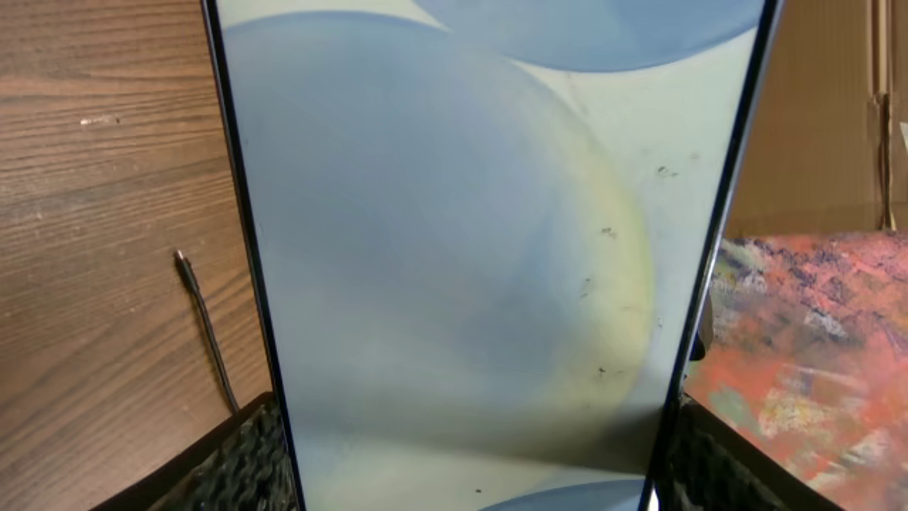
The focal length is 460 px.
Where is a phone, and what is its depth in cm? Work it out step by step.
Pixel: (487, 146)
Edge pixels: (248, 255), (714, 255)
Size in pixels = 714 - 248 = 466 px
Actual size ~ 7.7 cm
Depth = focal length * actual size / size in pixels = 460 * 7.7 / 466 = 7.6 cm
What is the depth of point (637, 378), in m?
0.09
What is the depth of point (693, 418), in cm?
8.1
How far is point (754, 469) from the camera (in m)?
0.07
